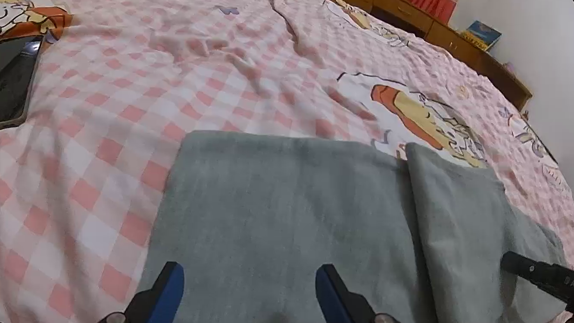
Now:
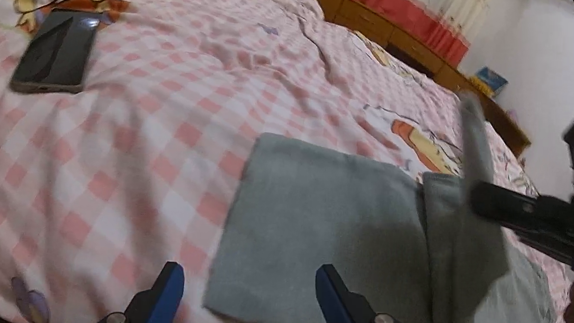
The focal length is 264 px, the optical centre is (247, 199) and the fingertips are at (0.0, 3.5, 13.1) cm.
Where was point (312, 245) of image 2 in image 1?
[252, 255]
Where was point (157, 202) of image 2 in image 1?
[75, 232]
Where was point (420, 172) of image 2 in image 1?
[402, 143]
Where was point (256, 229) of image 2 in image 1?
[182, 244]
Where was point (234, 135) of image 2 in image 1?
[156, 141]
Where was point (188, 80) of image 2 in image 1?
[118, 88]
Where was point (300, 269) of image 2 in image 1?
[238, 284]
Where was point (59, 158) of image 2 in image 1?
out of view
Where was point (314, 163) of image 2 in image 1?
[254, 156]
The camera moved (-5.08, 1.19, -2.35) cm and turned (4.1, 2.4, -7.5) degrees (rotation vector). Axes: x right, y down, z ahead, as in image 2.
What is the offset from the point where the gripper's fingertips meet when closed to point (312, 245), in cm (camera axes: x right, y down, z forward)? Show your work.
Match in image 1: (252, 255)
Lens distortion: small
With the camera's turn undone = (252, 255) rotated by (-4.1, -2.4, 7.5) degrees = (232, 275)
Shift in x = 232 - 312 = -80 px
Pixels from centre = 232 - 247 = -15 px
Depth = (focal length * move right - pixels from centre * move ahead) / shift = (264 * (-5.08) - (-15) * (-2.35)) / (-80) = (-1341.12 - 35.25) / (-80) = -1376.37 / (-80) = 17.2 cm
Right of the camera ~ 4.4 cm
Down from the camera ~ 3.1 cm
Offset = (right, down, depth) - fingertips = (4.4, 3.1, 17.2) - (0.0, 3.5, 13.1) = (4.4, -0.4, 4.1) cm
Is that point where the fingertips would close? no
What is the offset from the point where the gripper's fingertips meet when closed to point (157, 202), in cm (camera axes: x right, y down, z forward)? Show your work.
Match in image 1: (75, 232)
Lens distortion: too large to triangulate
Estimated depth ~ 14.5 cm
Right of the camera ~ -5.1 cm
Down from the camera ~ 0.2 cm
Offset = (right, down, depth) - fingertips = (-5.1, 0.2, 14.5) - (0.0, 3.5, 13.1) = (-5.1, -3.3, 1.4) cm
Is that point where the fingertips would close? no
